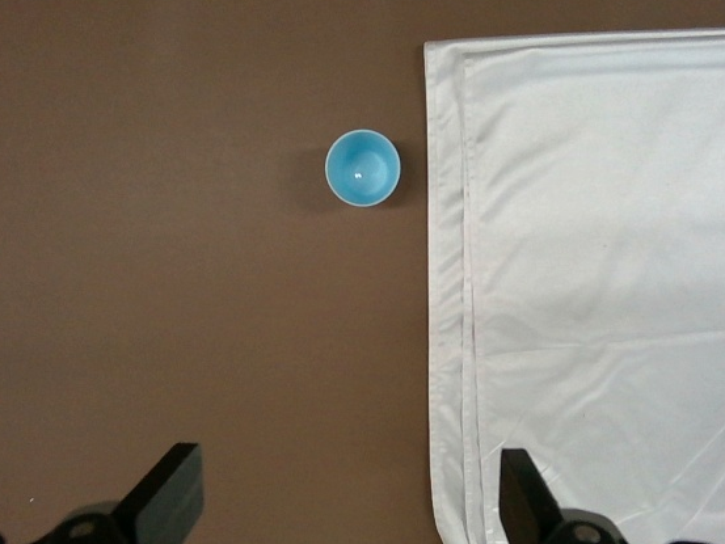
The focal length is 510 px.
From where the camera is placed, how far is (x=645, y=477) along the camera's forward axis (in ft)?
2.063

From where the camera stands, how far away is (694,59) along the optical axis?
22.28 inches

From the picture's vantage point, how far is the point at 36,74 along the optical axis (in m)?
0.603

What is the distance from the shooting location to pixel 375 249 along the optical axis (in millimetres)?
612

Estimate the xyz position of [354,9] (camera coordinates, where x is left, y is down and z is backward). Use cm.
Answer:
(0.9, -29.9, -58.1)

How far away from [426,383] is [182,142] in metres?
0.411

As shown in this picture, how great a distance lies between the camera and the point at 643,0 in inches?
22.18

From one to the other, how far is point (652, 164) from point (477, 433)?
38.6 centimetres

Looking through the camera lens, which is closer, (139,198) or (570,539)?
(570,539)

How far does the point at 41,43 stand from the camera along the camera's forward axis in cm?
59.9

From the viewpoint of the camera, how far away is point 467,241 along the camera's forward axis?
604 millimetres

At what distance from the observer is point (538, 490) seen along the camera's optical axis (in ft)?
0.397

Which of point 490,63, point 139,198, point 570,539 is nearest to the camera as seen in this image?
point 570,539

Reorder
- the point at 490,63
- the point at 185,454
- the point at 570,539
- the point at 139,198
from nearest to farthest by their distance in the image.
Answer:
the point at 570,539
the point at 185,454
the point at 490,63
the point at 139,198

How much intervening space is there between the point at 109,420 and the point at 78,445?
5.4 centimetres

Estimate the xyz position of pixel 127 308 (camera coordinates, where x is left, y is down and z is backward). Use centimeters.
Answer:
(28.6, 4.5, -63.1)

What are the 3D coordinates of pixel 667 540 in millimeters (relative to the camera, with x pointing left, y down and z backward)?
(-400, 352, -637)

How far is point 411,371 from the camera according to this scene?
0.626m

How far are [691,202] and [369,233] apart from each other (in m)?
0.387

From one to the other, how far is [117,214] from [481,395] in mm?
494

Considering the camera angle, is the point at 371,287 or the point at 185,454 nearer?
the point at 185,454

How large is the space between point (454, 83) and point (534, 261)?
0.751 feet
